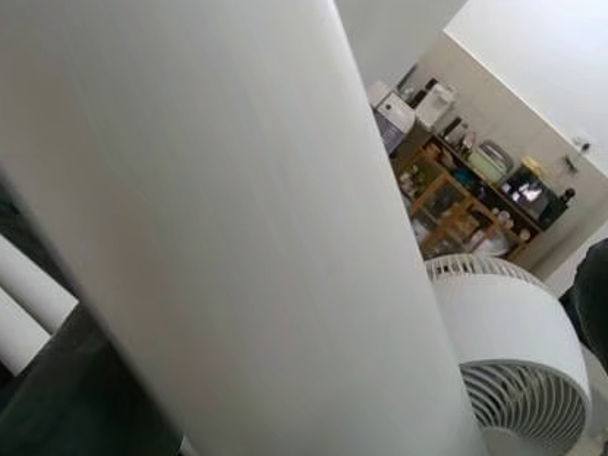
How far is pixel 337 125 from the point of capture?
0.06 meters

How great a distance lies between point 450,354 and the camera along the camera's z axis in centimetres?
7.5

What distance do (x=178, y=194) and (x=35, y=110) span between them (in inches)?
0.74

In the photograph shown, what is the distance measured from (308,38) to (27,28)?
0.03 metres

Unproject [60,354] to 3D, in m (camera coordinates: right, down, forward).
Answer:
(-0.025, 0.013, 0.062)

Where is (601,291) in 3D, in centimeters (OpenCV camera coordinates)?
(4.5, 0.9, 8.6)

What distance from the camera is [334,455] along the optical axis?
63mm

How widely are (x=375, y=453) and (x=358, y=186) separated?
0.096ft

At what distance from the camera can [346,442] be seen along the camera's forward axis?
63 millimetres

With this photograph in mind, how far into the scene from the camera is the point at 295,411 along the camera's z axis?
0.06 m

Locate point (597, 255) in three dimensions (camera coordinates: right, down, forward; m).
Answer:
(0.045, 0.004, 0.088)

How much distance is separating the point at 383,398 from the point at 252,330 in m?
0.02

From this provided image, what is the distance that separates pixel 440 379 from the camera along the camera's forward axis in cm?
7.1

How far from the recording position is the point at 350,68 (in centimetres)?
6.4

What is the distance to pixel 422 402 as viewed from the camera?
6.8 cm

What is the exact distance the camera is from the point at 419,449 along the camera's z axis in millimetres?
68
